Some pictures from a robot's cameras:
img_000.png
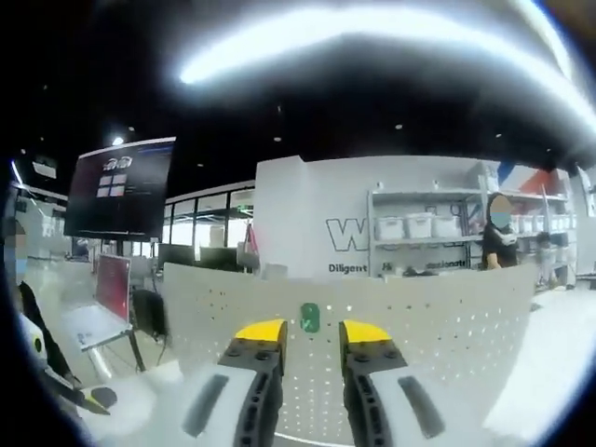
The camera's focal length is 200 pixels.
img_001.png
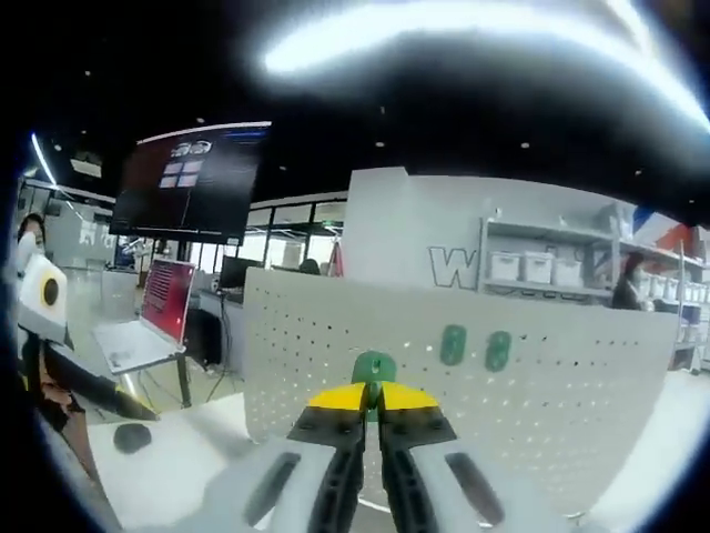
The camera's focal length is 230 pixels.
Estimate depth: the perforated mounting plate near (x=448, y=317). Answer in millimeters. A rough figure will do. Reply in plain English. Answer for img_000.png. 193 mm, roughly.
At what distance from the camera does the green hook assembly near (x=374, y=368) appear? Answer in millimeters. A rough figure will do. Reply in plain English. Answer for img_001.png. Roughly 127 mm from the viewpoint.
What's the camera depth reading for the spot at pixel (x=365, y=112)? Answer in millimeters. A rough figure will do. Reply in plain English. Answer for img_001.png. Approximately 1964 mm.
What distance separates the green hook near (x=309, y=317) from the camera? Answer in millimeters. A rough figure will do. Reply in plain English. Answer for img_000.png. It's about 245 mm away.
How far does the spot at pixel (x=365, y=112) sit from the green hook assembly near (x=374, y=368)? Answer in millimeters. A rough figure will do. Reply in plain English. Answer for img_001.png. Around 2475 mm, point to point.
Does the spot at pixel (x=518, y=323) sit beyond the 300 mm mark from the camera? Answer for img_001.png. No.
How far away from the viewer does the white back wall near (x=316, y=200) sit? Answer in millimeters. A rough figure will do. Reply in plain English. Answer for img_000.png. 2850 mm or so.
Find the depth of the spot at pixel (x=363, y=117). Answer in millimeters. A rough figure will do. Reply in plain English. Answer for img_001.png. The camera is 2030 mm from the spot at pixel (x=363, y=117).
